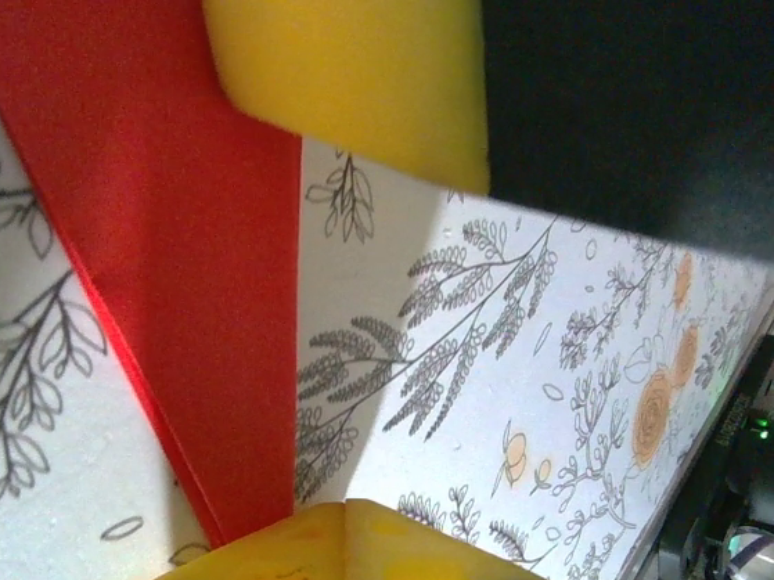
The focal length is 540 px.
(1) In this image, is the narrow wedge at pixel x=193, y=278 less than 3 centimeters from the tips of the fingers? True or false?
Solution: false
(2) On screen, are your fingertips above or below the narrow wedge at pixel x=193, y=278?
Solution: below
